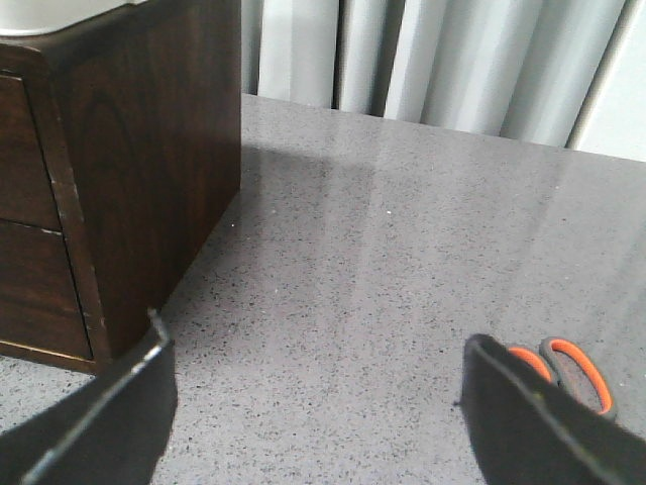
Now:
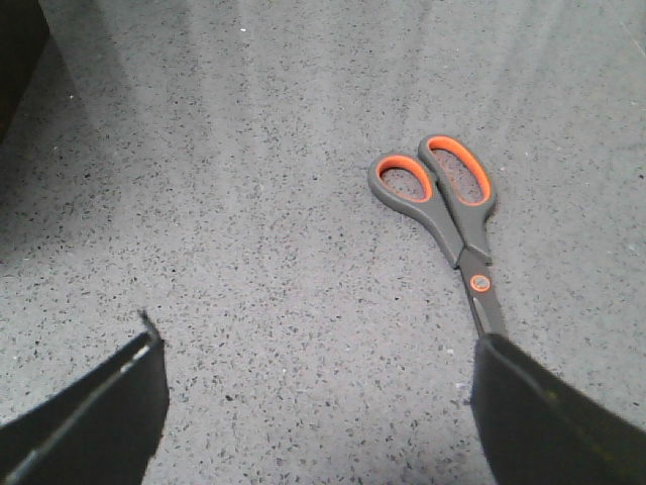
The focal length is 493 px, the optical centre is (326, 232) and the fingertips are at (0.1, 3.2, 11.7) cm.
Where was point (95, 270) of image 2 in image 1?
[246, 386]
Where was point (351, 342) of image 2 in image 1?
out of view
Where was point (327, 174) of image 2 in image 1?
[452, 349]
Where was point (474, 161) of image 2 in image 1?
[595, 371]
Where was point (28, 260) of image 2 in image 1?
[195, 364]
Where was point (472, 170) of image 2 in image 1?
[593, 379]
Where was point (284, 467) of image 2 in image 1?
out of view
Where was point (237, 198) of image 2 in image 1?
[371, 352]
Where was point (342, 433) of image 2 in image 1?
out of view
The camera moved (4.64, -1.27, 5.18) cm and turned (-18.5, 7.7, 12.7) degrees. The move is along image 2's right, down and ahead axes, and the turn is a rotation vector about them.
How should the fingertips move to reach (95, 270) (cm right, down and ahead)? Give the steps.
Match in image 1: (246, 386)
Lens distortion: small
With the camera's turn undone = (246, 386) rotated by (18.5, -7.7, -12.7) degrees = (200, 246)
Shift in x = 200 - 95 = 105 px
Pixels from centre = 200 - 326 = -126 px
Depth = (focal length * move right - pixels from centre * move ahead) / shift = (493 * 4.64 - (-126) * 5.18) / 105 = (2287.52 - (-652.68)) / 105 = 2940.2 / 105 = 28.0 cm
Right of the camera = (x - centre x) * depth / focal length = (95 - 326) * 28.0 / 493 = -13.1 cm
Down from the camera = (y - centre y) * depth / focal length = (270 - 232) * 28.0 / 493 = 2.2 cm
From the fingertips = (right, down, depth) - fingertips = (-13.1, 2.2, 28.0) - (0.1, 3.2, 11.7) = (-13.2, -1.0, 16.3) cm
Would closing now pinch that exact spot? no
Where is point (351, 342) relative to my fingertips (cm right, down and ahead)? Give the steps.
Match in image 1: out of view, so can't triangulate
Estimated depth ≈ 26.4 cm
Right of the camera = (x - centre x) * depth / focal length = (351 - 326) * 26.4 / 493 = 1.3 cm
Down from the camera = (y - centre y) * depth / focal length = (342 - 232) * 26.4 / 493 = 5.9 cm
From the fingertips = (right, down, depth) - fingertips = (1.3, 5.9, 26.4) - (0.1, 3.2, 11.7) = (1.2, 2.7, 14.7) cm
Would closing now pinch that exact spot? no
